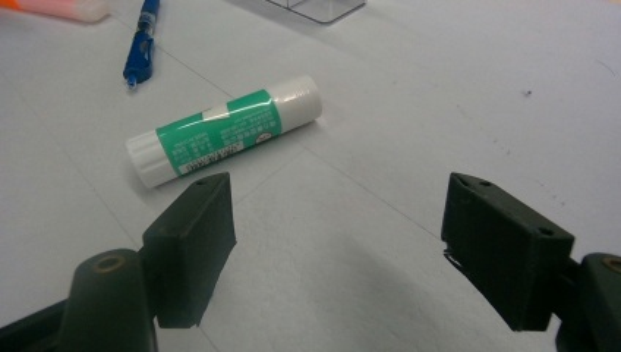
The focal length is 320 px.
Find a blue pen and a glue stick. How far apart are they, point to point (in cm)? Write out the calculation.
Blue pen: at (138, 65), depth ≈ 21.0 cm
Glue stick: at (175, 150), depth ≈ 14.6 cm
Offset across the image ≈ 8.0 cm
Depth offset = 21.0 - 14.6 = 6.4 cm
Total distance = sqrt(offset across the image^2 + depth offset^2) = sqrt(8.0^2 + 6.4^2) = 10.2 cm
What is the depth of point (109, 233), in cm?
14.3
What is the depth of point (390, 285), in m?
0.127
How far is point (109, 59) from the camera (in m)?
0.231
